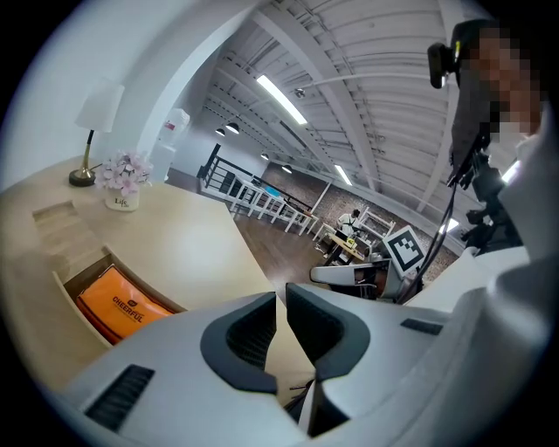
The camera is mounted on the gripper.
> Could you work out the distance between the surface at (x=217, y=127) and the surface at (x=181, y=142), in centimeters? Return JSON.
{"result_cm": 142.7}
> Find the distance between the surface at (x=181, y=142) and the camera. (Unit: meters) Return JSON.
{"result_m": 3.461}
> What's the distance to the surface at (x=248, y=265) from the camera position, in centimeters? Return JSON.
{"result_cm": 46.4}
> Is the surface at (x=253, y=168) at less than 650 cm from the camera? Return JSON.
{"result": true}
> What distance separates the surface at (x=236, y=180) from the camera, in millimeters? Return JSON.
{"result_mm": 3446}
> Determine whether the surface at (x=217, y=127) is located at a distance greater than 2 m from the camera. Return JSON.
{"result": true}
